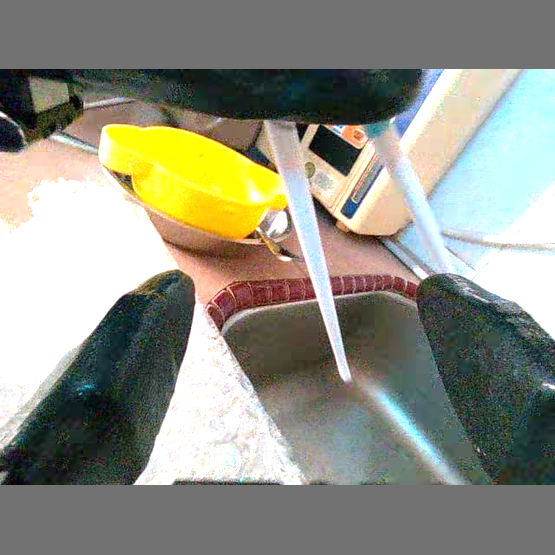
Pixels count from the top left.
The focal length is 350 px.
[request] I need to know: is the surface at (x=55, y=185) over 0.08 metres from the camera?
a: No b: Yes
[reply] b: Yes
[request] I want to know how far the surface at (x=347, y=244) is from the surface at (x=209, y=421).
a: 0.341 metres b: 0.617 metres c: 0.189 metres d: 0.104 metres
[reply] a: 0.341 metres
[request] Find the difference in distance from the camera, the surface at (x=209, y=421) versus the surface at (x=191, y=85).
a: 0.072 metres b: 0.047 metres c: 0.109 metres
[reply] b: 0.047 metres
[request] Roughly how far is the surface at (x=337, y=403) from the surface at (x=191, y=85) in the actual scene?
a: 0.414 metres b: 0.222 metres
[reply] a: 0.414 metres
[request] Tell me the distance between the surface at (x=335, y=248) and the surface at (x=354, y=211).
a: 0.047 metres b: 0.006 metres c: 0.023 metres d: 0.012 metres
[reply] a: 0.047 metres
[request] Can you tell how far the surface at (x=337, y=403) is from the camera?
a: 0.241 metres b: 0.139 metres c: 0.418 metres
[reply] c: 0.418 metres
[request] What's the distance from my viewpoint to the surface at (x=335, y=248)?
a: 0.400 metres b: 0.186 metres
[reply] a: 0.400 metres
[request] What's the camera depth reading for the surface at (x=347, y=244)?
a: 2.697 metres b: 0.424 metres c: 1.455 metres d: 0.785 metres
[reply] b: 0.424 metres
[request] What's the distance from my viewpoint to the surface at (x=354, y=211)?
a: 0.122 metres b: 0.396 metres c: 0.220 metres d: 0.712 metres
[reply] b: 0.396 metres
